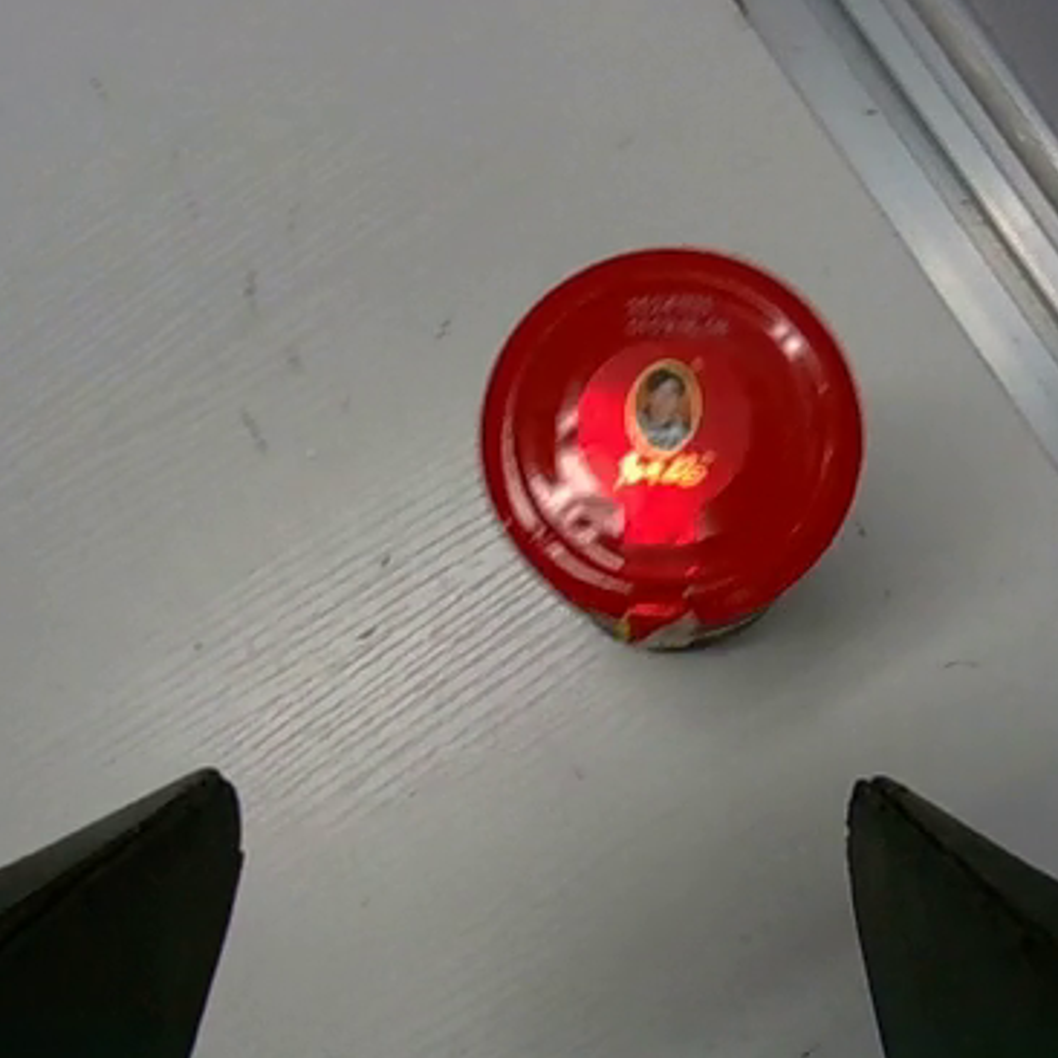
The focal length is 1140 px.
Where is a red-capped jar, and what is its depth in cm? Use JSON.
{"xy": [669, 420], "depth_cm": 19.0}
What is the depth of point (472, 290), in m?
0.332
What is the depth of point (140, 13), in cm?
34.1
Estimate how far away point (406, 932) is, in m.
0.329
